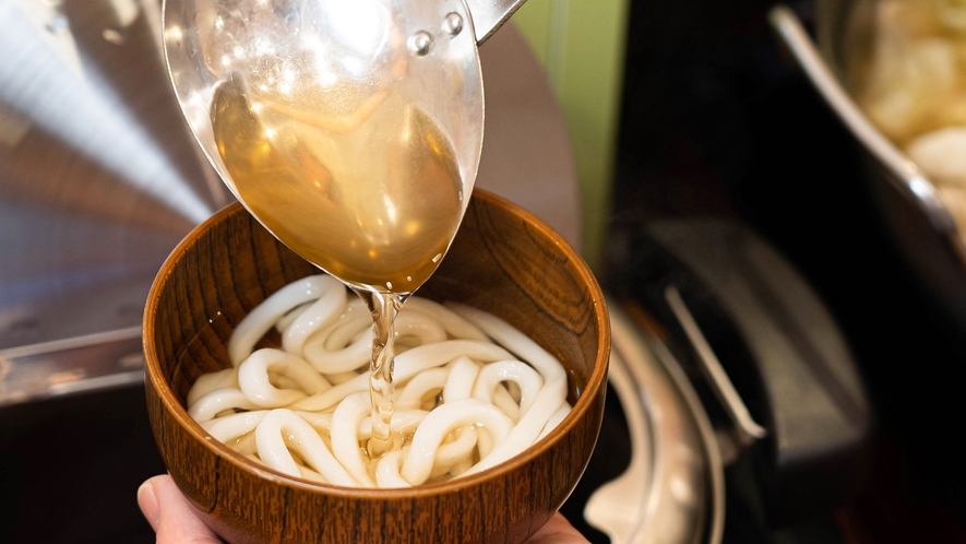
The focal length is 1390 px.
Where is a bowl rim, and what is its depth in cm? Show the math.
Position in the image: (381, 493)
Opposite edges: (148, 378), (607, 368)
Apparent size = sqrt((607 - 148)**2 + (378 - 368)**2) = 459 px
Real size ~ 11.6 cm
Depth = focal length * real size / apparent size = 1390 * 11.6 / 459 = 35.1 cm
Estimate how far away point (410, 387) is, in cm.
42.0
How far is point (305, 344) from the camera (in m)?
0.429
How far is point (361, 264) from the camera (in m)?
0.381
